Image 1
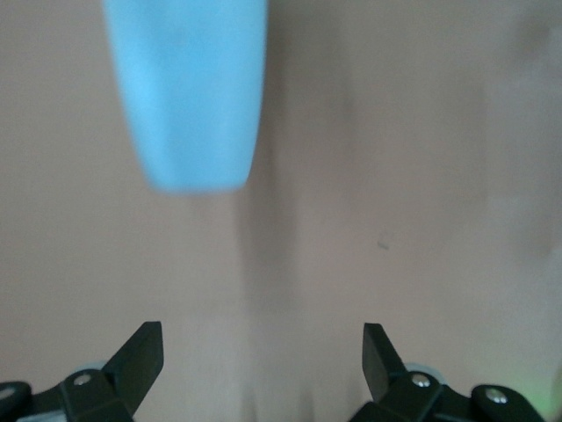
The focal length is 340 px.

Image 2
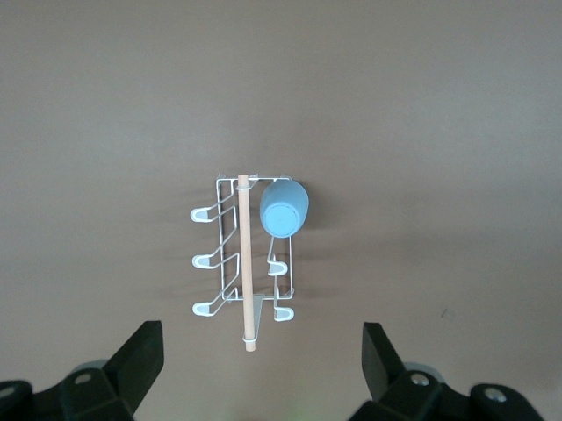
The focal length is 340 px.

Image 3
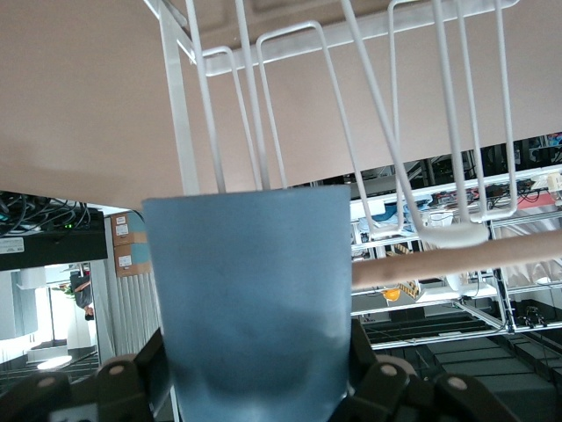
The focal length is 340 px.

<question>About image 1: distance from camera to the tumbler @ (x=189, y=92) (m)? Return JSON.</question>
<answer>{"result_m": 0.205}</answer>
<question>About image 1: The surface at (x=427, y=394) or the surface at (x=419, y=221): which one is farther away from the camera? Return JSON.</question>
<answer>{"result": "surface at (x=419, y=221)"}</answer>
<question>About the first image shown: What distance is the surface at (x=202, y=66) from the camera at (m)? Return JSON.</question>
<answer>{"result_m": 0.201}</answer>
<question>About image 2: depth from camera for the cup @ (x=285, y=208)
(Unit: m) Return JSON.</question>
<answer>{"result_m": 0.464}</answer>
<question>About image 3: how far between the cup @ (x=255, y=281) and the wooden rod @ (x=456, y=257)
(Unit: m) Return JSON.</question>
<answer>{"result_m": 0.107}</answer>
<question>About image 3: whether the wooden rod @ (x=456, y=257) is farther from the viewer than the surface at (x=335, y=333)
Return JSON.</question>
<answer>{"result": true}</answer>
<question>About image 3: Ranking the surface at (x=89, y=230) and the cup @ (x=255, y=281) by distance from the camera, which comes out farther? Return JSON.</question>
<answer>{"result": "surface at (x=89, y=230)"}</answer>
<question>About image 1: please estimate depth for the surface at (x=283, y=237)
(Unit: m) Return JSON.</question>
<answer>{"result_m": 0.489}</answer>
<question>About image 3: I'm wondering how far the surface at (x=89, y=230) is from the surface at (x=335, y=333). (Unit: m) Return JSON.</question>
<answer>{"result_m": 0.841}</answer>
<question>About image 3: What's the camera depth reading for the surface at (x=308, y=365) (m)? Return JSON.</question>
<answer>{"result_m": 0.110}</answer>
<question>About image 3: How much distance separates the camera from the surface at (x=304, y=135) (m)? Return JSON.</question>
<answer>{"result_m": 0.487}</answer>
